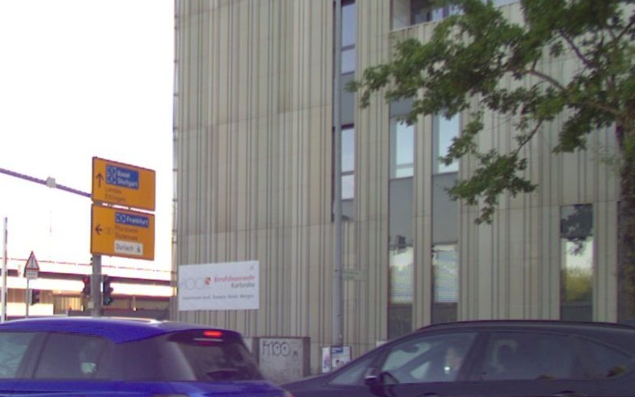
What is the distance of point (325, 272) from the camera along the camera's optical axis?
1033 inches

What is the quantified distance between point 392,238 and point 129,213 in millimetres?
8095

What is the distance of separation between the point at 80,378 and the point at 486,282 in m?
19.9

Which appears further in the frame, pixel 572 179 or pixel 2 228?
pixel 2 228

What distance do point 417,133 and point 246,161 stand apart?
5.58 meters

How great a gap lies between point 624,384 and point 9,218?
2759 centimetres

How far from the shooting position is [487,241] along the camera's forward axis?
24126 millimetres

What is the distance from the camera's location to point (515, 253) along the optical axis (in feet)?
77.8

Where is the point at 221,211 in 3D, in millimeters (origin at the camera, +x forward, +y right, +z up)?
(28373, -3326, -402)

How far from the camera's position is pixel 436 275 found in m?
24.8

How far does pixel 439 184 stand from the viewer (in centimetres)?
2057

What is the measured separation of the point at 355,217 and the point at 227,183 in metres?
5.02

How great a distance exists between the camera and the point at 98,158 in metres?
21.4

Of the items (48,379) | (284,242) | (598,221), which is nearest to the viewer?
(48,379)

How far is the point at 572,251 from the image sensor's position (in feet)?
76.3

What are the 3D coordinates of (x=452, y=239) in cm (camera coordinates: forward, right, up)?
(2457, 370, -119)

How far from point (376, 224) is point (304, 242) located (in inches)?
97.6

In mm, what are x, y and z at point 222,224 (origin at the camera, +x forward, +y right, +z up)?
(28291, -3304, -817)

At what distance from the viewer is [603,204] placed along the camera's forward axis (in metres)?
22.9

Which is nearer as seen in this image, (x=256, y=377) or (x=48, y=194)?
(x=256, y=377)

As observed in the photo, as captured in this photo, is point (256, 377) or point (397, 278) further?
point (397, 278)

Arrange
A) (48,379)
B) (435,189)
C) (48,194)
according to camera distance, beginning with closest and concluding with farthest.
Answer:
(48,379) → (48,194) → (435,189)

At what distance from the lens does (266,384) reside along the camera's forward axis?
536 cm
